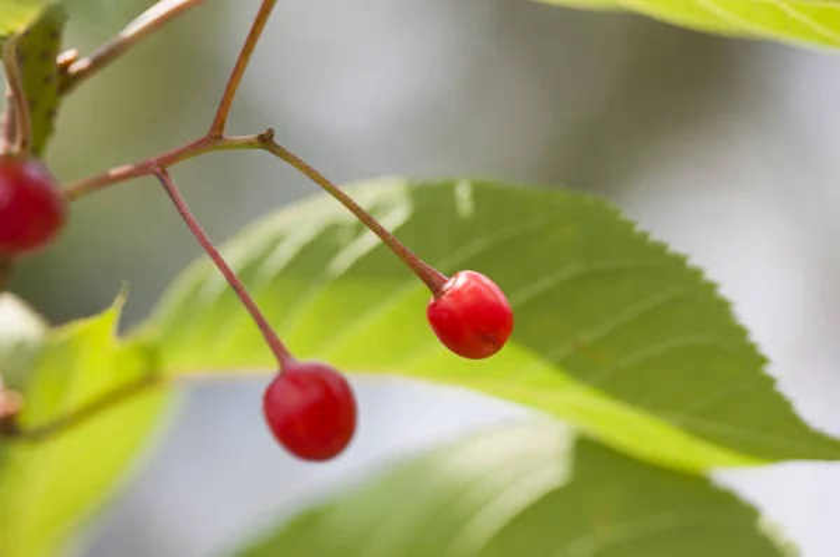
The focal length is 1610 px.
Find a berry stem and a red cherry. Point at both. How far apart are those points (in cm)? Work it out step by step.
Berry stem: at (226, 270), depth: about 13.7 cm
Red cherry: at (311, 410), depth: about 14.4 cm
Gap in the image plane: about 1.4 cm
Depth gap = 14.4 - 13.7 = 0.7 cm
Straight-line distance = sqrt(gap in the image plane^2 + depth gap^2) = sqrt(1.4^2 + 0.7^2) = 1.6 cm
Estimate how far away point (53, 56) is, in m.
0.149
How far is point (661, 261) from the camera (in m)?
0.166
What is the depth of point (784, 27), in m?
0.143
